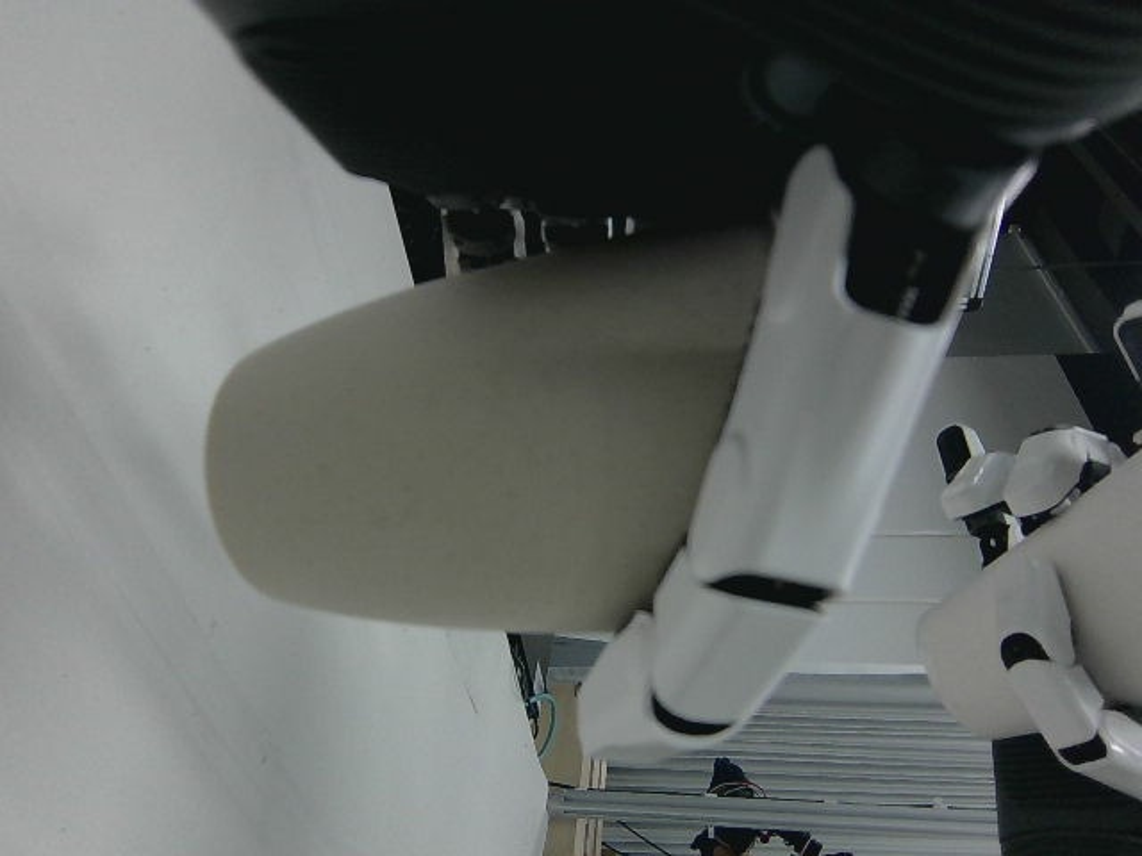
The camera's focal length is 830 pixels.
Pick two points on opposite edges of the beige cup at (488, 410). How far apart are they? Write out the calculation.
Actual size ≈ 5.5 cm
Opposite edges: (478, 273), (506, 630)
Size in pixels = √((506 - 478)² + (630 - 273)²) = 358 px
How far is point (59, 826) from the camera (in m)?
0.309
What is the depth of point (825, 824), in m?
1.125
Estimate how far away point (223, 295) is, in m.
0.420
